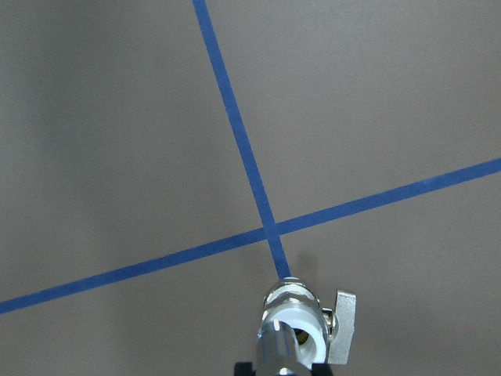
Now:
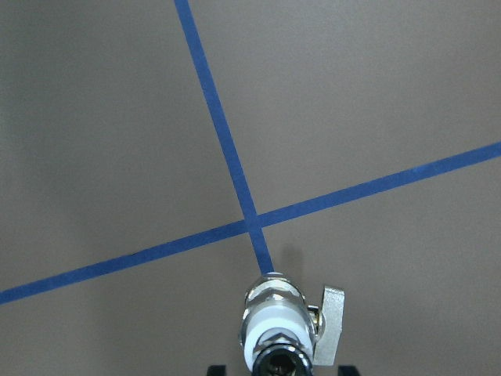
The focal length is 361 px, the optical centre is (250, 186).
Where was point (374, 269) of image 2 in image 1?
[386, 275]
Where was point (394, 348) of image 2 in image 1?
[405, 351]
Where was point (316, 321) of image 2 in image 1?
[330, 323]
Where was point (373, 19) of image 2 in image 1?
[386, 40]
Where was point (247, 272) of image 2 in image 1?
[266, 276]
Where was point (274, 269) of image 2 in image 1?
[291, 274]
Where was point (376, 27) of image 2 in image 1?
[389, 47]
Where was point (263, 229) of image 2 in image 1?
[281, 236]
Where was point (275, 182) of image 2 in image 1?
[293, 192]
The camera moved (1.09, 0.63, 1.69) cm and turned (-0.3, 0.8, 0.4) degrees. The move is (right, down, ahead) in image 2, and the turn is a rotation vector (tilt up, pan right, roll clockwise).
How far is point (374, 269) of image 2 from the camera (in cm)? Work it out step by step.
Same point in image 1: (386, 275)
Lens distortion: small
Without the rotation = (386, 275) rotated by (0.3, -0.8, -0.4) degrees = (381, 272)
Disparity in x = 381 - 374 = 7 px, too small to triangulate
Depth: about 26.3 cm
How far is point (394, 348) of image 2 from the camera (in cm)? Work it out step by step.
Same point in image 1: (405, 351)
Lens distortion: small
Without the rotation = (405, 351) rotated by (0.3, -0.8, -0.4) degrees = (400, 347)
Disparity in x = 400 - 394 = 6 px, too small to triangulate
Depth: about 26.2 cm
